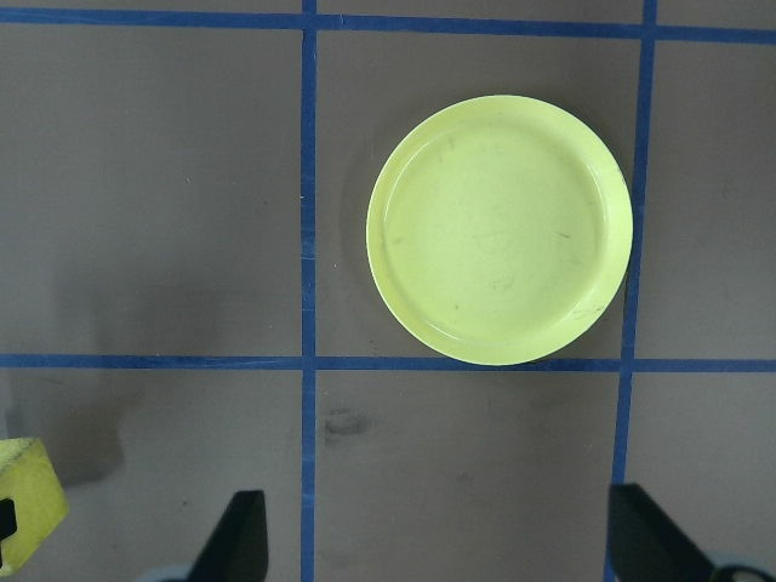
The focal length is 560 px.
In camera coordinates, the yellow plate has a depth of 40cm.
The width across the yellow plate works out to 19cm.
